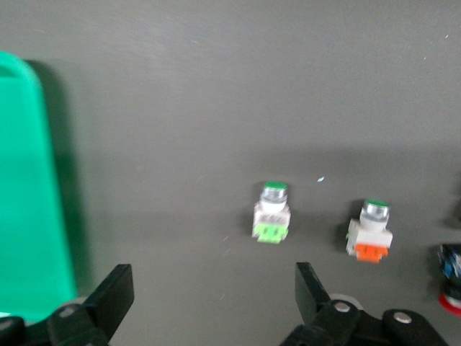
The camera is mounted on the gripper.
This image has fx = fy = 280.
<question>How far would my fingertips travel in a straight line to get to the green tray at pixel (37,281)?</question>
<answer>Approximately 35.0cm.</answer>
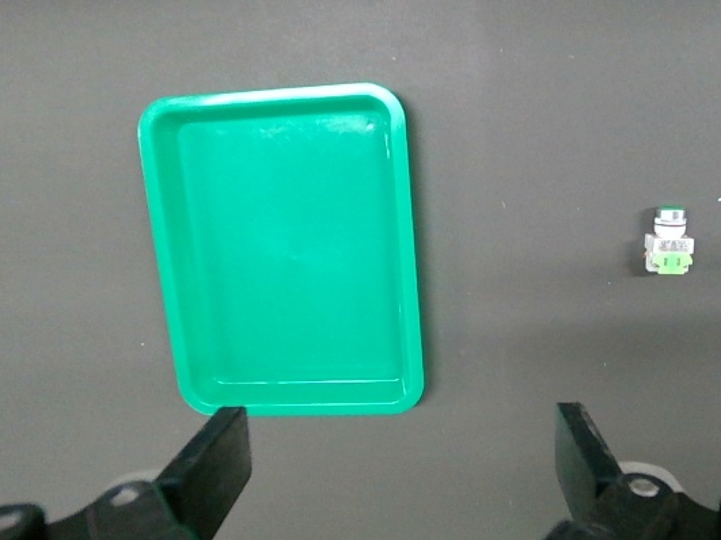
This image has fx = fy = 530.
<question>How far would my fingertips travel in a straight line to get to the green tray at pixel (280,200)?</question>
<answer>Approximately 41.6cm.</answer>
